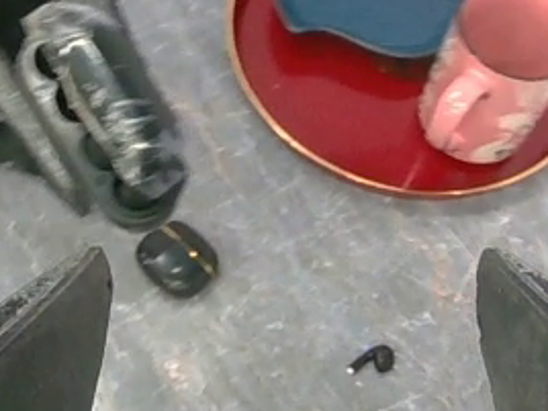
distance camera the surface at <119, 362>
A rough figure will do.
I'd say 0.53 meters.
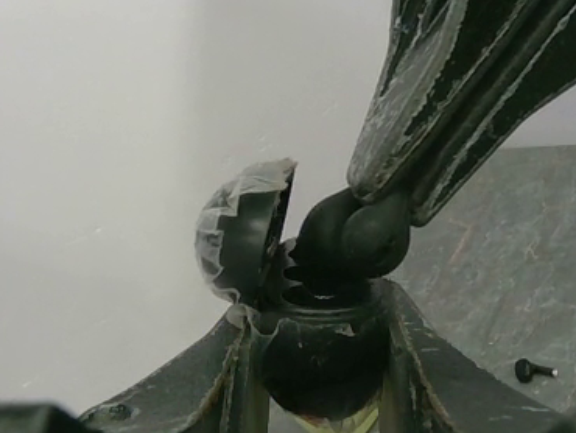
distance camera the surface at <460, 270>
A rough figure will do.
I'd say 0.66 meters.
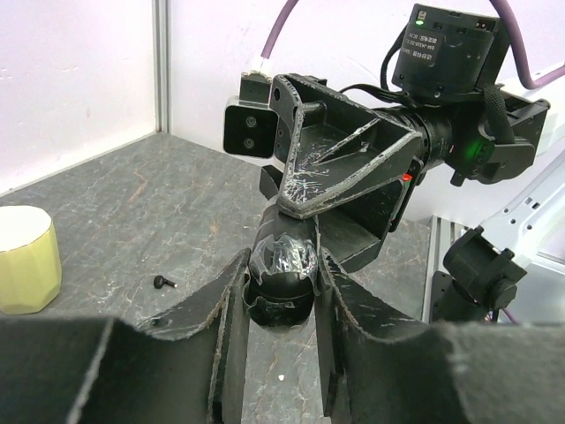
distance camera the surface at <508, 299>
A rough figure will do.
I'd say 0.44 meters.
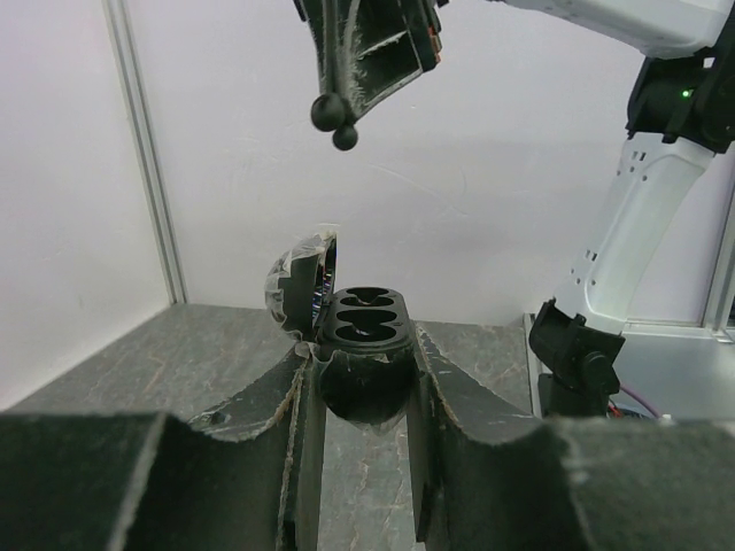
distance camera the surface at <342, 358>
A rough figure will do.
I'd say 0.11 meters.
